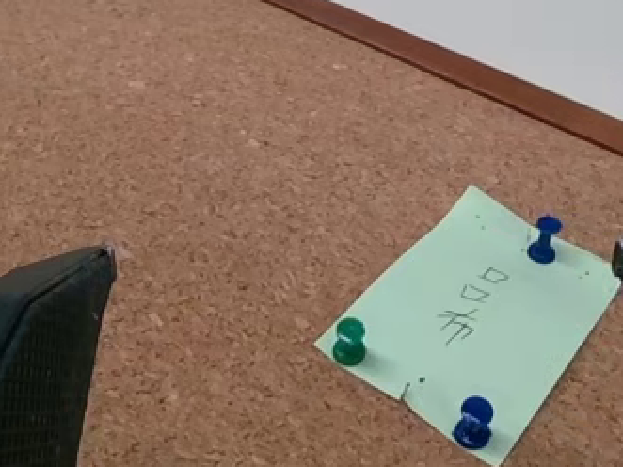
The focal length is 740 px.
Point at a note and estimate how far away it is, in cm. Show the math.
Location: (471, 324)
Opposite edges: (396, 261), (562, 374)
Apparent size = √((562 - 396)² + (374 - 261)²) = 201 px
Actual size ≈ 5.1 cm
Distance from the camera = focal length × actual size / apparent size = 740 × 5.1 / 201 = 18.8 cm
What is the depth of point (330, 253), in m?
0.205
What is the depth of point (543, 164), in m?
0.242
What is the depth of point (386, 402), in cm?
16.9
